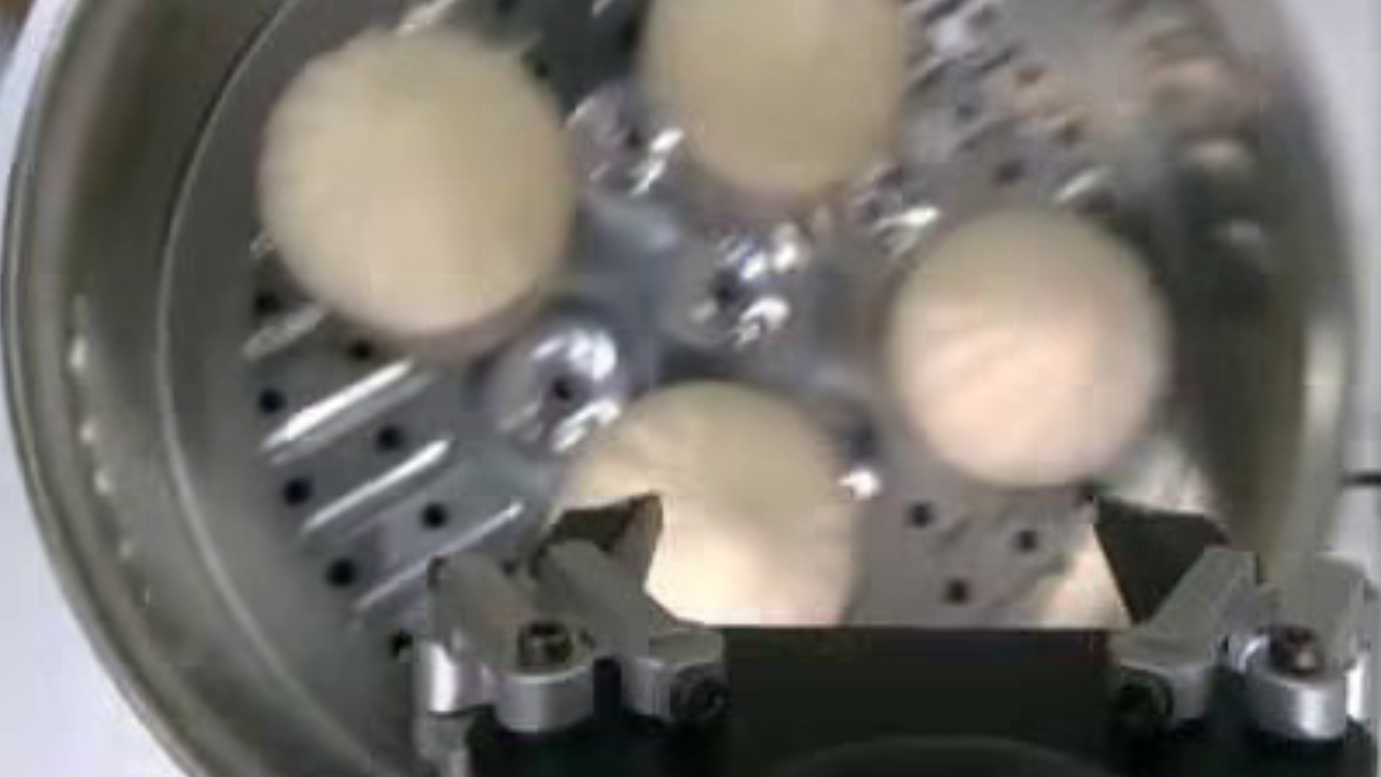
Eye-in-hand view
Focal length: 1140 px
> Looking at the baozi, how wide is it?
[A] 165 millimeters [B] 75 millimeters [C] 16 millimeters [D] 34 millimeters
[B]
